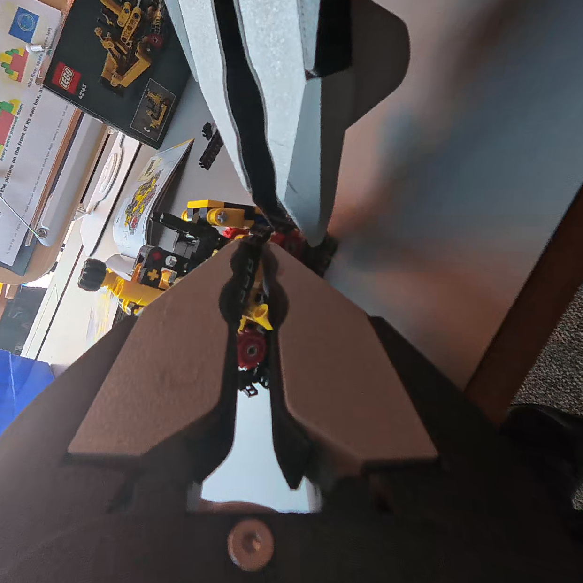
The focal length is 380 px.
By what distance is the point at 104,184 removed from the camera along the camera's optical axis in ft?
1.705

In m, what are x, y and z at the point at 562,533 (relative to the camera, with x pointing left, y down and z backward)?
(-0.038, 0.035, -0.060)

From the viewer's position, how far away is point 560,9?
0.123m

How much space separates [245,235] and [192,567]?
5.20 inches

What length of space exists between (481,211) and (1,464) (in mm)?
135

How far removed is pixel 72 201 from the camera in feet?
1.336

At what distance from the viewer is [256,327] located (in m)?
0.160

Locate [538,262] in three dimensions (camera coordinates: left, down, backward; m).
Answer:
(-0.065, -0.008, -0.109)

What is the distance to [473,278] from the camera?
4.70 inches

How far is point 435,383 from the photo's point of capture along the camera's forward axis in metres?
0.082

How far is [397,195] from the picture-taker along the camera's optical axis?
0.485 feet

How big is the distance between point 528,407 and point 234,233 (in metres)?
0.694

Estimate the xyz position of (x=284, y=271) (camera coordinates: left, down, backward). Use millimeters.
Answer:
(3, -6, -112)

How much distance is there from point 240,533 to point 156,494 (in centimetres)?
1.5

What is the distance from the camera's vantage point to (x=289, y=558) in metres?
0.050

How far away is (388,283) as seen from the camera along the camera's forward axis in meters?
0.140

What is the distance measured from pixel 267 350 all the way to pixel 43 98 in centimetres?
42.6
